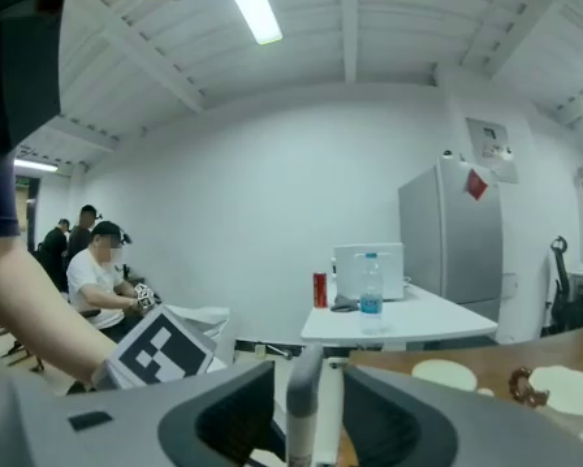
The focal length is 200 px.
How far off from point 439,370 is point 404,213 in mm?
1414

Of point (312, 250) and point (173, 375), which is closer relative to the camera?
point (173, 375)

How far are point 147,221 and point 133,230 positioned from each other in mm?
343

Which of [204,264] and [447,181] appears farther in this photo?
[204,264]

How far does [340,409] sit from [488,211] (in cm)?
155.6

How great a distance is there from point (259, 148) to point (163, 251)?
1.60 m

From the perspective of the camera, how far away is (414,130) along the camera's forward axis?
5.147 ft

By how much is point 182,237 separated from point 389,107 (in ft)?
8.28

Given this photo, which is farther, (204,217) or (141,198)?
(141,198)

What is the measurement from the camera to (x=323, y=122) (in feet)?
5.86

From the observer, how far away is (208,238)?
1.97 meters

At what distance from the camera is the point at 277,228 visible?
178.3 centimetres

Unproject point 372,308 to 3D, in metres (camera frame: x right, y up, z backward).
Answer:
(0.210, -0.193, -0.455)

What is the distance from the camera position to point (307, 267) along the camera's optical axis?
5.507ft

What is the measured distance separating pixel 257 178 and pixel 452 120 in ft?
6.38

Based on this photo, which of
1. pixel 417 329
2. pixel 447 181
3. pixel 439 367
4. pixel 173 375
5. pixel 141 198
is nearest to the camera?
pixel 173 375

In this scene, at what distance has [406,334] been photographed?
0.42 meters

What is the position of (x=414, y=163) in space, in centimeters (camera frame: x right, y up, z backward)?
(107.1, 65.8, -153.5)

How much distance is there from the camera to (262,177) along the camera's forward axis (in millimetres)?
1871

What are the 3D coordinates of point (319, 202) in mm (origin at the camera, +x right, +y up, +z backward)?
(241, 276, -1709)

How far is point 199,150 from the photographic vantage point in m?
2.12

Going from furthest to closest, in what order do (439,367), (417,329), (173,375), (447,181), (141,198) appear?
(141,198) > (447,181) > (417,329) > (439,367) > (173,375)

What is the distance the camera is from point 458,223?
2.910 ft
